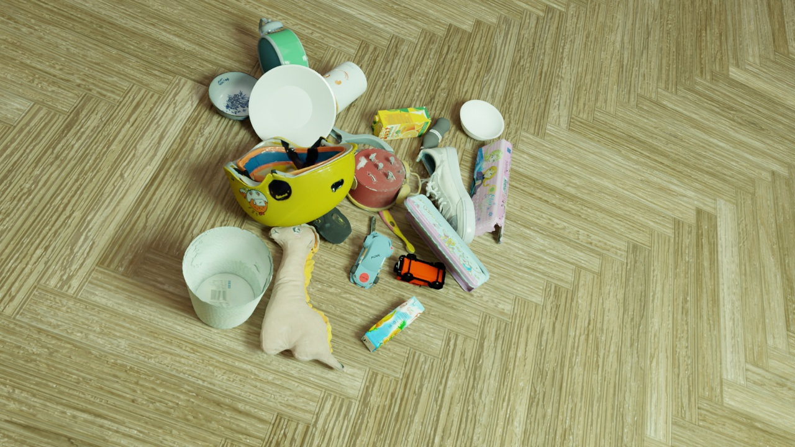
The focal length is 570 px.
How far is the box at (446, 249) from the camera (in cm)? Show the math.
Opposite edges: (407, 197), (480, 285)
Physical size ~ 22.2 cm
Size in the image = sqrt((480 - 407)**2 + (285 - 197)**2) = 114 px
Depth = focal length * physical size / size in the image = 570 * 22.2 / 114 = 111.0 cm
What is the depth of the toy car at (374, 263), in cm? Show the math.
Opposite edges: (383, 234), (359, 286)
Physical size ~ 10.8 cm
Size in the image = sqrt((383 - 359)**2 + (286 - 234)**2) = 57 px
Depth = focal length * physical size / size in the image = 570 * 10.8 / 57 = 108.0 cm
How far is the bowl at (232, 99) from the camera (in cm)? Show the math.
Opposite edges: (209, 85), (254, 85)
Physical size ~ 9.3 cm
Size in the image = 254 - 209 = 45 px
Depth = focal length * physical size / size in the image = 570 * 9.3 / 45 = 117.8 cm
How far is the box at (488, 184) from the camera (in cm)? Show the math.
Opposite edges: (494, 141), (484, 233)
Physical size ~ 20.3 cm
Size in the image = sqrt((494 - 484)**2 + (233 - 141)**2) = 93 px
Depth = focal length * physical size / size in the image = 570 * 20.3 / 93 = 124.4 cm
